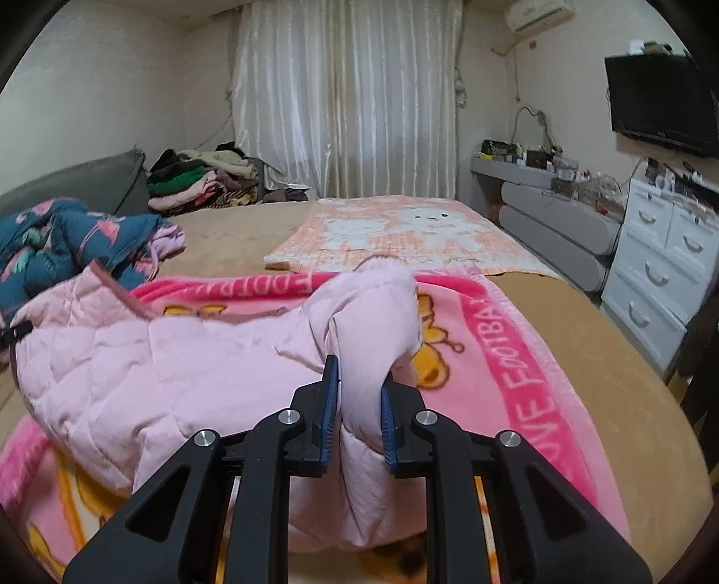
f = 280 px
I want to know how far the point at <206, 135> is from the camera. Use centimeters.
Roughly 215.2 centimeters from the viewpoint.
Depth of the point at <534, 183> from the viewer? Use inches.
60.6 inches from the camera.
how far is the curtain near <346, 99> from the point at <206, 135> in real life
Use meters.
Approximately 1.448 meters.
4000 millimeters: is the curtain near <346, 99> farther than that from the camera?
no
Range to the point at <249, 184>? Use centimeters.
Its depth is about 214.6 centimeters.
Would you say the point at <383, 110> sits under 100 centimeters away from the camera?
no
